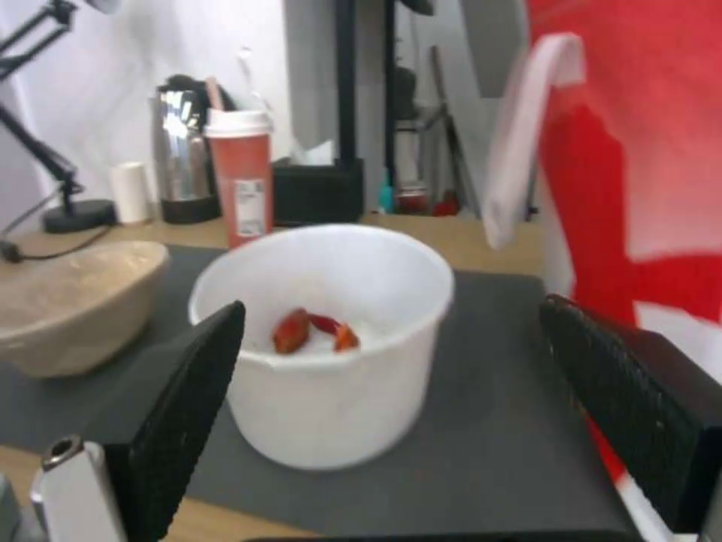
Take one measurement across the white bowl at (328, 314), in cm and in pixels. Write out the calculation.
Physical size ≈ 23.0 cm
Endpoints: (290, 229), (389, 448)
Apparent size = sqrt((389 - 290)^2 + (448 - 229)^2) = 240 px
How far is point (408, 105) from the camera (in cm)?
184.9
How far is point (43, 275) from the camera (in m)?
0.430
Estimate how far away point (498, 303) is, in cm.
50.0
